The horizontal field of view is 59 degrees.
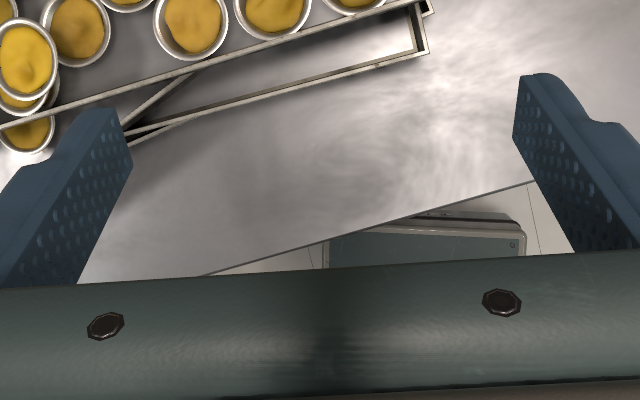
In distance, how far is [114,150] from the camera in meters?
0.156

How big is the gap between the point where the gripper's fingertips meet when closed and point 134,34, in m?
0.379

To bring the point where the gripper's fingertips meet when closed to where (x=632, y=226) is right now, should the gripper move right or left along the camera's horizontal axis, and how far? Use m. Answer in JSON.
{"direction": "right", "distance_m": 0.056}

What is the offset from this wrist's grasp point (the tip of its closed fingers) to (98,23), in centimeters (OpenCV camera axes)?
(-18.4, -12.5, 31.2)

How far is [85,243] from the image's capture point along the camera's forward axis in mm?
135

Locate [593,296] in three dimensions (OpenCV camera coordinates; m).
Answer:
(0.034, 0.012, 0.071)

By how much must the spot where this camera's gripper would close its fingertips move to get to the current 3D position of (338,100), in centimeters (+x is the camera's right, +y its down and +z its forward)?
(2.0, -8.0, 42.5)

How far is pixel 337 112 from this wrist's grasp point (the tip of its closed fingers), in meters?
0.433

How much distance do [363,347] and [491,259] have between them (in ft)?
0.075

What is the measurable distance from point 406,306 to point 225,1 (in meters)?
0.445

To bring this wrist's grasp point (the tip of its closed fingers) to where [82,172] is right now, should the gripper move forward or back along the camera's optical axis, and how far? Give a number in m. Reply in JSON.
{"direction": "back", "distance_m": 0.027}

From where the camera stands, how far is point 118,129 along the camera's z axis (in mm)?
160

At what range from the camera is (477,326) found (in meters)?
0.068

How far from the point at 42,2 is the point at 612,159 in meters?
0.509

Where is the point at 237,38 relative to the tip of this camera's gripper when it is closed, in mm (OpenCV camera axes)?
(-68, -112, 311)

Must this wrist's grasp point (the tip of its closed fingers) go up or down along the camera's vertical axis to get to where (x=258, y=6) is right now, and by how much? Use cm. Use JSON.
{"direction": "up", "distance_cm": 13.2}

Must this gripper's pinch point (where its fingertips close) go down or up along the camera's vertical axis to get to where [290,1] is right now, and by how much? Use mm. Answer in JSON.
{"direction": "up", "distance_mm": 136}

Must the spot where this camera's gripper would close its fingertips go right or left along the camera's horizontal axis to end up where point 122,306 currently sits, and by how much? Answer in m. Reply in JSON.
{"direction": "left", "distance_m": 0.026}

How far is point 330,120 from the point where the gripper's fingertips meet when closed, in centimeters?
43.4

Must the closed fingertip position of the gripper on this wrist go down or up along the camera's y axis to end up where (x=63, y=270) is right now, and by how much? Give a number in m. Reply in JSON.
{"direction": "down", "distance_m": 0.037}
